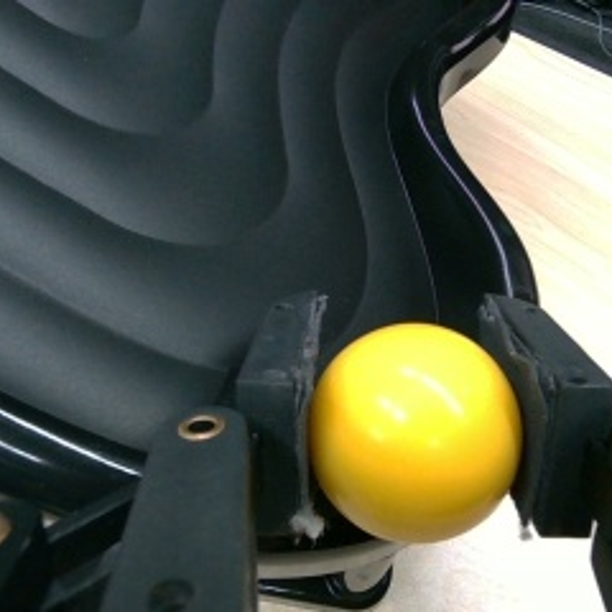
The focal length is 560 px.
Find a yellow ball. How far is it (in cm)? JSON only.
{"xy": [414, 404], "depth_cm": 7.9}
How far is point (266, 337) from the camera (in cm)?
8.5
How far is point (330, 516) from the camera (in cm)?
8.8
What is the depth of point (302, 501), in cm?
7.7
